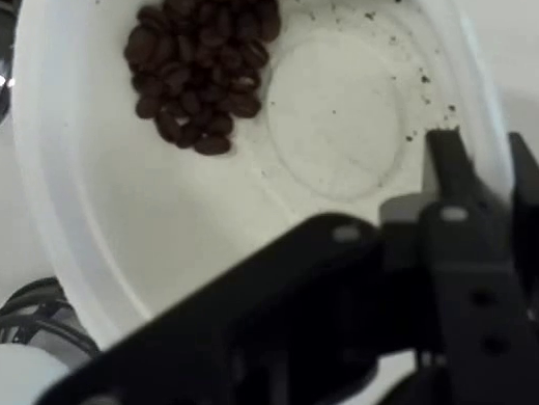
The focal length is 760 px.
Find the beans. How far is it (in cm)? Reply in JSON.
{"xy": [209, 45], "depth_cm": 20.8}
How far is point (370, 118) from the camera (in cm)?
19.8
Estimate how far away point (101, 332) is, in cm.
21.5
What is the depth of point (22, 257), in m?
0.41
